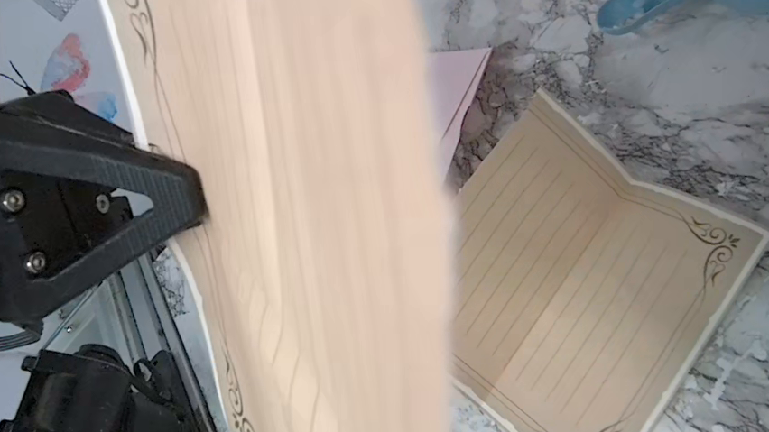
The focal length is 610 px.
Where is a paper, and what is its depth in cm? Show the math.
Pixel: (606, 269)
Edge pixels: (492, 414), (637, 182)
Span in the image = sqrt((637 - 492)^2 + (414 - 182)^2) = 274 px
Real span ≈ 18.1 cm
Distance from the camera = focal length * real span / span in the image = 610 * 18.1 / 274 = 40.3 cm
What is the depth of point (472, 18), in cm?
62.0
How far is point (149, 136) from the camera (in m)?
0.203
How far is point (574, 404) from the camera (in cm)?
38.1
